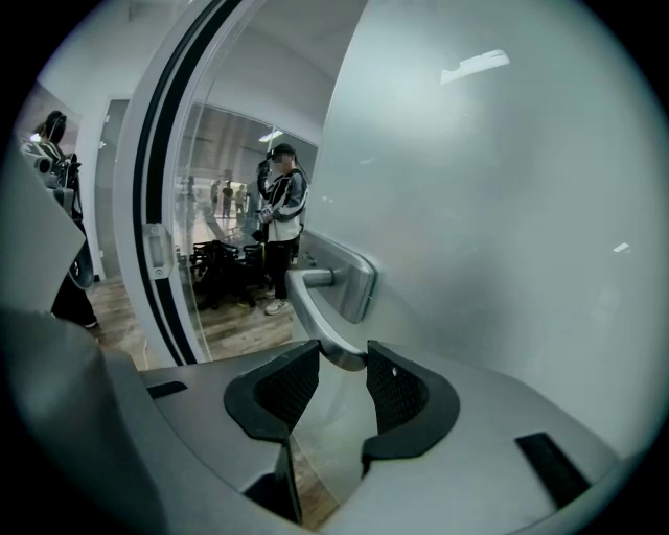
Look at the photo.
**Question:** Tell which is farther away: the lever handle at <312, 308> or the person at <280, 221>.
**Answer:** the person

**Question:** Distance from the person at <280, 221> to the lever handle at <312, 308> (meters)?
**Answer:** 1.223 m

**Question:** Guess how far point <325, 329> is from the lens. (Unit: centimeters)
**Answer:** 10.5 cm

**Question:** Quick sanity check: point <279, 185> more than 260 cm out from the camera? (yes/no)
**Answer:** no

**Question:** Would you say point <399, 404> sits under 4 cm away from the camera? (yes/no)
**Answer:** no

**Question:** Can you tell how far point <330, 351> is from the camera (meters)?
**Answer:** 0.102 m

